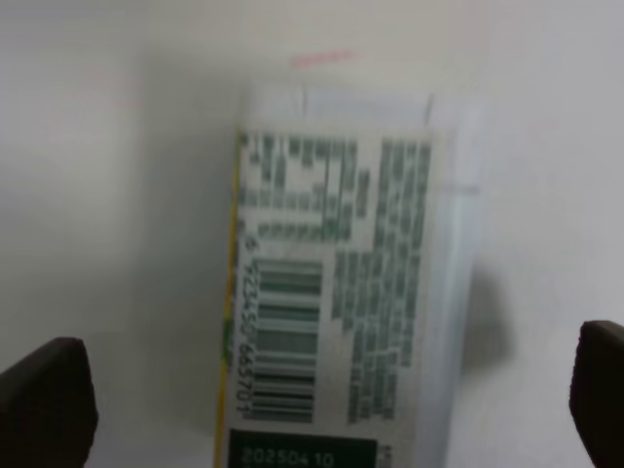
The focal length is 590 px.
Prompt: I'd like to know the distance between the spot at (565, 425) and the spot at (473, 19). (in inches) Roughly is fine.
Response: 4 inches

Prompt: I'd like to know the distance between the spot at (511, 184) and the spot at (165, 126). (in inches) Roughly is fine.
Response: 3 inches

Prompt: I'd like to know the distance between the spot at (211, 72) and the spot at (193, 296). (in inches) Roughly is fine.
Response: 2 inches

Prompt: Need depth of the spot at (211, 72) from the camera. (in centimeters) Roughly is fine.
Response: 12 centimeters

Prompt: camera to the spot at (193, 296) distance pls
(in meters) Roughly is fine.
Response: 0.13 meters

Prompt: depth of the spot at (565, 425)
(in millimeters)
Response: 135 millimeters

